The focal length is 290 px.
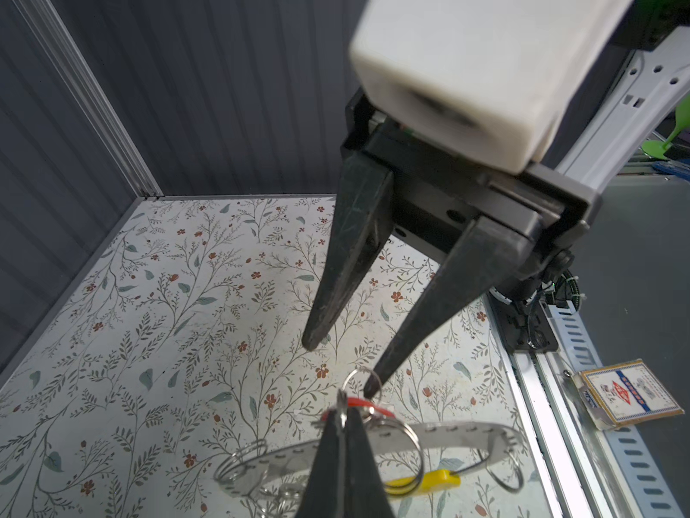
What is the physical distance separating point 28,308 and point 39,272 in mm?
59

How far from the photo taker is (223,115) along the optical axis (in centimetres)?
60.1

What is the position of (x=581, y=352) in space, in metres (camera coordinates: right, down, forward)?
(0.329, 0.121, 0.408)

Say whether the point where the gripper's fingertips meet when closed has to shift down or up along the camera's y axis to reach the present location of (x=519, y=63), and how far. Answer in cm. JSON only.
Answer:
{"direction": "up", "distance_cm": 8.0}

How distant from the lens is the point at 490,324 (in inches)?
17.35

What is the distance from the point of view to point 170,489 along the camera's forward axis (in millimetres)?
326

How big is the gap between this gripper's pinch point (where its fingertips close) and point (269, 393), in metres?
0.333

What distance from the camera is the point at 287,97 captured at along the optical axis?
0.569 meters

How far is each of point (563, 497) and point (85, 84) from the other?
0.947 metres

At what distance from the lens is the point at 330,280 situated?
121 mm

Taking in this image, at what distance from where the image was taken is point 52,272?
51.6 centimetres

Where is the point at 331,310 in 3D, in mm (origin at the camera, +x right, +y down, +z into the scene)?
(-6, 21, 128)

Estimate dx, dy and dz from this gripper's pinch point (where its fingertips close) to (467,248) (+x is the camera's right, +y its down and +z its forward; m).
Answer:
(0.046, -0.054, 0.012)

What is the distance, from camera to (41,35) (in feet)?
1.603

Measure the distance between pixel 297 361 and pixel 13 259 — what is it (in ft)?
1.584

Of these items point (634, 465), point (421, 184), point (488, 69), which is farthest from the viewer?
point (634, 465)

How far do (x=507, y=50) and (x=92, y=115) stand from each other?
79.9 centimetres

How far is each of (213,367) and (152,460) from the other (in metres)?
0.113

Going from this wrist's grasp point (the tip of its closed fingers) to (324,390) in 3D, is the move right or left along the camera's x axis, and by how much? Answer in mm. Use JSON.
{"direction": "left", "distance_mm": 27}

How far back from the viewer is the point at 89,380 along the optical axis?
16.05 inches

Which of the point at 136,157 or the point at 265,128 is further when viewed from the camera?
the point at 136,157

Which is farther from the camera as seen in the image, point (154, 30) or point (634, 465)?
point (154, 30)

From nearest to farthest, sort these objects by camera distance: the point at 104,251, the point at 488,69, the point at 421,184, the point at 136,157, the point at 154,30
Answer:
the point at 488,69 → the point at 421,184 → the point at 154,30 → the point at 104,251 → the point at 136,157

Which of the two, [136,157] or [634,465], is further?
[136,157]

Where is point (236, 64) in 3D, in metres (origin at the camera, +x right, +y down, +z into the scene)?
(-0.201, -0.335, 0.533)

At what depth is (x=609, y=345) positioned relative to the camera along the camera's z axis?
1.359ft

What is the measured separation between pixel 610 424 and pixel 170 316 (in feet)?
2.006
